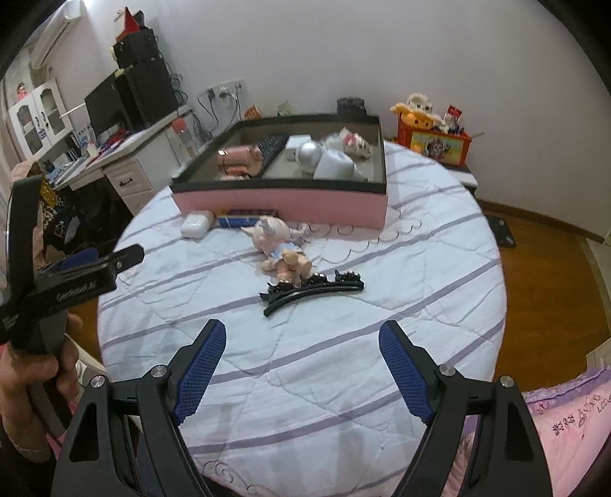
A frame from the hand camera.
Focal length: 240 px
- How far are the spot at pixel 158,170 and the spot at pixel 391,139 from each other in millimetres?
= 1180
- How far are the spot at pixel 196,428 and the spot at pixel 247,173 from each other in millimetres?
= 309
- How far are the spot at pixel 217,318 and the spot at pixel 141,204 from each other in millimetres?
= 1170
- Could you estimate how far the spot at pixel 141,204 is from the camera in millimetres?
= 1014
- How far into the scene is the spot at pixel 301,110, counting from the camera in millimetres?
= 1036
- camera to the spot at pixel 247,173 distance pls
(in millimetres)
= 310
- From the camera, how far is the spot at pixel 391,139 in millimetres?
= 1027
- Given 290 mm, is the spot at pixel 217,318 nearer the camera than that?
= yes
